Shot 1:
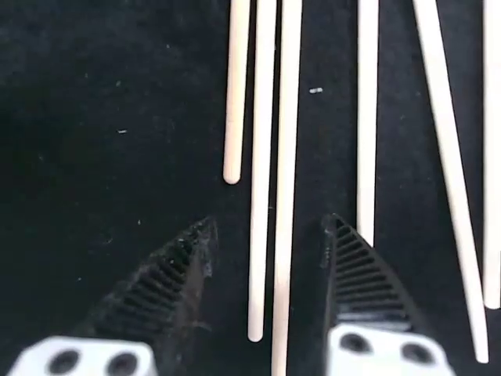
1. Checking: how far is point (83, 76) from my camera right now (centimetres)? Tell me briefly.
Measured from the camera, point (83, 76) is 11.2 cm away.
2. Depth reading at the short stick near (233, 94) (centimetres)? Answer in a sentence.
The distance between the lens and the short stick near (233, 94) is 11.4 cm.
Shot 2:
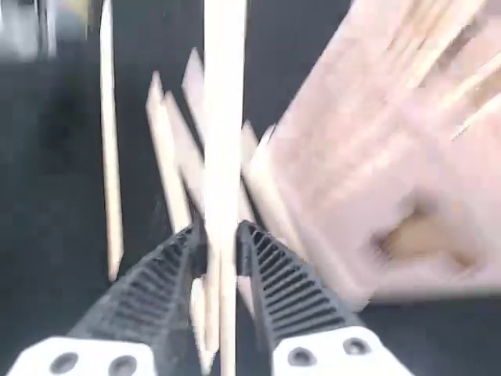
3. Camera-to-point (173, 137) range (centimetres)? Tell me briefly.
The photo places point (173, 137) at a depth of 28.0 cm.
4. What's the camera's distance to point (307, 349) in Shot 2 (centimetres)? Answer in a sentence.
The z-distance from the camera to point (307, 349) in Shot 2 is 7.6 cm.
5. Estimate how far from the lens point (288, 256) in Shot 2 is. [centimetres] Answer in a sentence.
The camera is separated from point (288, 256) in Shot 2 by 11.0 cm.
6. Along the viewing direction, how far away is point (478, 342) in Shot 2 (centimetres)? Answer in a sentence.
Point (478, 342) in Shot 2 lies at roughly 28.4 cm from the camera.
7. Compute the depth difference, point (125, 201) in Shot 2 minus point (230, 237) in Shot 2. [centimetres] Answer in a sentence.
Seen from the camera, point (125, 201) in Shot 2 lies further off than point (230, 237) in Shot 2 by about 12.3 cm.
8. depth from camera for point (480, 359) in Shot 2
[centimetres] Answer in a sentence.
Relative to the camera, point (480, 359) in Shot 2 sits at a depth of 28.0 cm.
